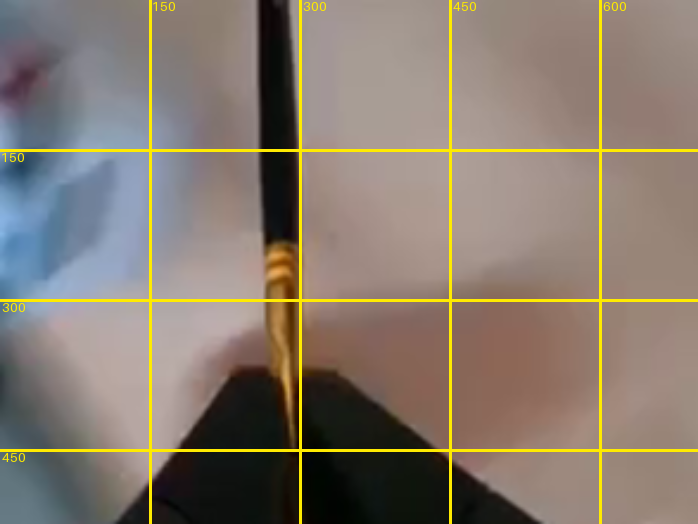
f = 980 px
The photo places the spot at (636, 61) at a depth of 334 mm.
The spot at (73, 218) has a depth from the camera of 460 mm.
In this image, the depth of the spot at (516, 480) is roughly 392 mm.
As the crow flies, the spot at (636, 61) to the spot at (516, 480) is 163 mm.
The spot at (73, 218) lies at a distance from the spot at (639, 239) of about 257 mm.
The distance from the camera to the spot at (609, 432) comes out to 363 mm.
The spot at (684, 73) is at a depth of 325 mm.
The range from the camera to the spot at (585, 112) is 348 mm.
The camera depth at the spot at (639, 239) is 344 mm.
